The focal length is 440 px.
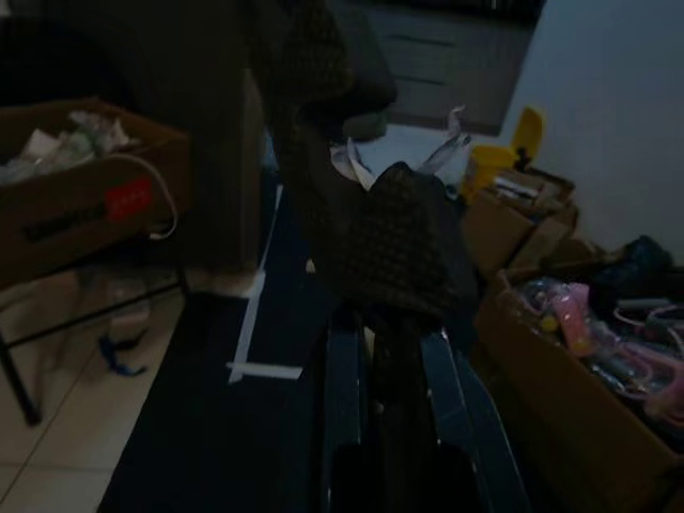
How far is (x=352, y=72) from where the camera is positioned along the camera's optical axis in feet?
0.291

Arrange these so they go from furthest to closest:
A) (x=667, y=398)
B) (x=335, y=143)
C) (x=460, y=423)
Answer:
(x=667, y=398) > (x=335, y=143) > (x=460, y=423)

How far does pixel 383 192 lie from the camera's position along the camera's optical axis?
81mm

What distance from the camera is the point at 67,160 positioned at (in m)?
0.761

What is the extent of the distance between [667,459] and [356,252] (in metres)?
0.904

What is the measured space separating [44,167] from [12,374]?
419mm

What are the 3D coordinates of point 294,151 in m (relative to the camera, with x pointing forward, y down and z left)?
(0.102, -0.024, 0.012)

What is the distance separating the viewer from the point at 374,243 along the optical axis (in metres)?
0.082

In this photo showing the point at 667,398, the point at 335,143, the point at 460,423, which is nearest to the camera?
the point at 460,423

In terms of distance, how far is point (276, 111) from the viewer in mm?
105

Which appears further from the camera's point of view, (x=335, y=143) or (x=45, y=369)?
(x=45, y=369)

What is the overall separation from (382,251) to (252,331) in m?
1.089

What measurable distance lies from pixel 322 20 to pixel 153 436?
95.4 cm

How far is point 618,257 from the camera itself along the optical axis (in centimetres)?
113.2

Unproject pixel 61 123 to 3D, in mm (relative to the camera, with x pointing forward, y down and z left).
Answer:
(884, -268, 581)

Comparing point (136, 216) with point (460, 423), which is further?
point (136, 216)

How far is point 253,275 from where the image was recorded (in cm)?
131.0

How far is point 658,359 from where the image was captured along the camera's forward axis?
0.843 meters

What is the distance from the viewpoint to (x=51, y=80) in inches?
35.88

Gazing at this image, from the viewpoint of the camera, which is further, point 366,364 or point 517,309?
point 517,309

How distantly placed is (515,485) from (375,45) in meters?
0.093

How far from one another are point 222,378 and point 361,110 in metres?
0.987

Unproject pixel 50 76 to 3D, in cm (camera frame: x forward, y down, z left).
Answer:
(90.9, -37.4, 61.9)
